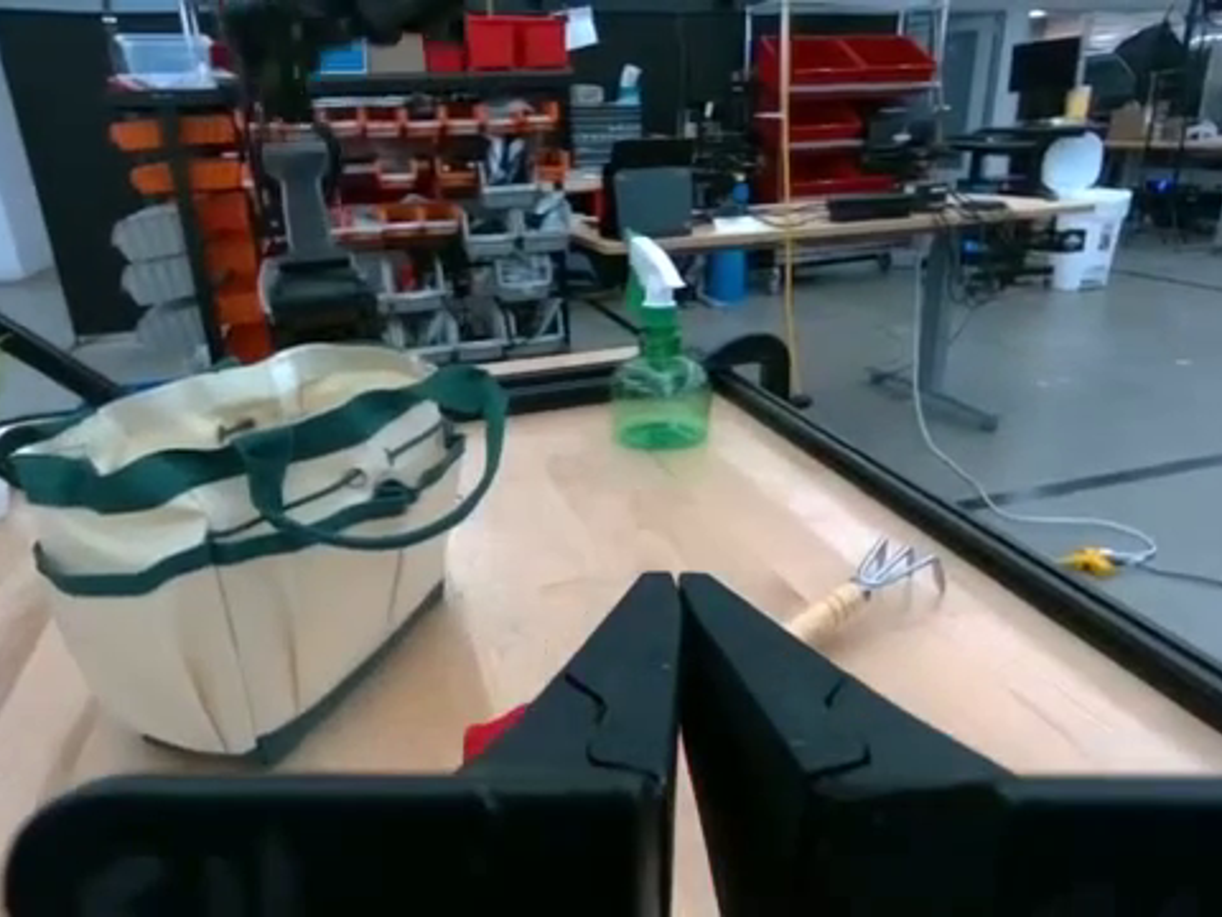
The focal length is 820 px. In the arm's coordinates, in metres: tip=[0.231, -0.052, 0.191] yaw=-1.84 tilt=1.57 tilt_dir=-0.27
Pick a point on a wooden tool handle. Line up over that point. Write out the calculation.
Wooden tool handle: at (826, 615)
Where the gripper would land: below the picture
Error right in the picture ≈ 0.101 m
Error up in the picture ≈ 0.274 m
Picture right, in the arm's axes = (cos(yaw), sin(yaw)) = (cos(-1.84), sin(-1.84)) = (-0.266, -0.964)
Picture up, in the arm's axes = (-sin(yaw), cos(yaw)) = (0.964, -0.266)
Move = error right × picture right + error up × picture up = 0.101 × (-0.266, -0.964) + 0.274 × (0.964, -0.266) = (0.237, -0.170) m
Goal = tip + move = (0.231, -0.052) + (0.237, -0.170) = (0.468, -0.222) m
Distance to move = √(0.237² + (-0.170)²) = 0.292 m
Lined up before moving (within 0.02 m)? 0.292 ≥ 0.02, so no
